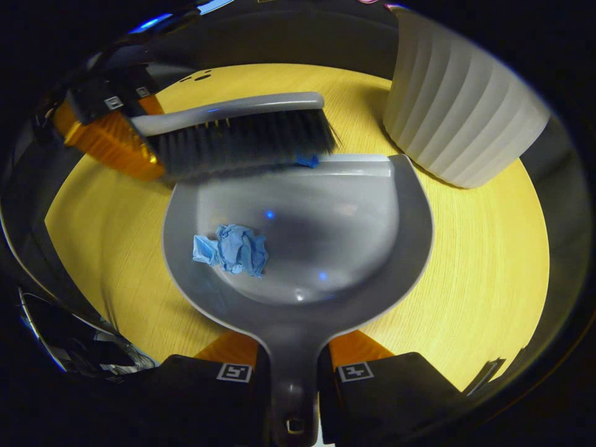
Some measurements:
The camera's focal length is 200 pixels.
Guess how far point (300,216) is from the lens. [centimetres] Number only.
16.8

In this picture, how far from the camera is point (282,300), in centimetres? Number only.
14.4

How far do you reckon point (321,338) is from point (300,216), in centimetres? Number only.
10.9

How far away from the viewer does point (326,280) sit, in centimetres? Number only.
14.9

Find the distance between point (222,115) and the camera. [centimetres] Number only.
11.2

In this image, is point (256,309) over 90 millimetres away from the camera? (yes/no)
Yes.

